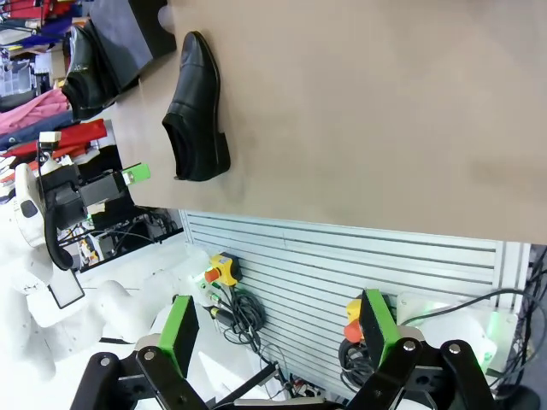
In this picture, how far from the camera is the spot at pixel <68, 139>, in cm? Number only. 162.4
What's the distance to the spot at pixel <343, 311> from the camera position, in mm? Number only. 682
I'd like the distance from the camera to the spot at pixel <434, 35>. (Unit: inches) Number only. 10.1
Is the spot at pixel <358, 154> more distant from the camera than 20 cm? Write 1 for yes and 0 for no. 1
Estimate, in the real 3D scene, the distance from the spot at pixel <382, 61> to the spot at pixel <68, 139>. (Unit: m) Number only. 1.949
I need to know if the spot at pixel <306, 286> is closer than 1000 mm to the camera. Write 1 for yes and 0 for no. 1
